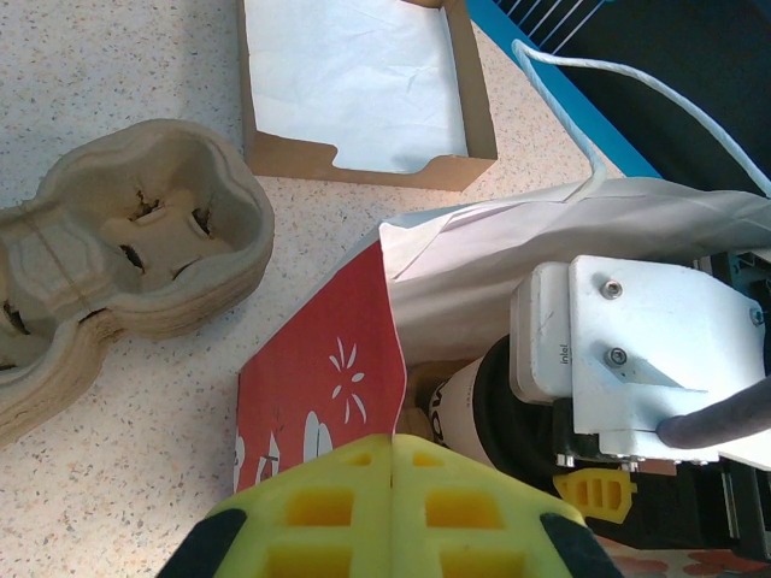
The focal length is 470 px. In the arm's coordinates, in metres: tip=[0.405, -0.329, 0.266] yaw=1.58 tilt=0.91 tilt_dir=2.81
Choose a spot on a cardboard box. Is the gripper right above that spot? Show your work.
Cardboard box: at (271, 155)
Going straight down, the gripper lands at: (243, 464)
Offset right in the picture ≈ -0.009 m, ignoring height (the point only appears right of the landing spot because of the viewpoint)
Offset up in the picture ≈ 0.215 m
Picture right, in the arm's axes = (cos(yaw), sin(yaw)) = (cos(1.58), sin(1.58)) = (-0.009, 1.000)
Picture up, in the arm's axes = (-sin(yaw), cos(yaw)) = (-1.000, -0.009)
Move = offset right · picture right + offset up · picture up = -0.009 · (-0.009, 1.000) + 0.215 · (-1.000, -0.009) = (-0.215, -0.011) m
New position = tip + move = (0.405, -0.329) + (-0.215, -0.011) = (0.190, -0.340) m
Length of the move = √((-0.215)² + (-0.011)²) = 0.215 m
Lined up (within 0.02 m)? 0.215 ≥ 0.02, so no
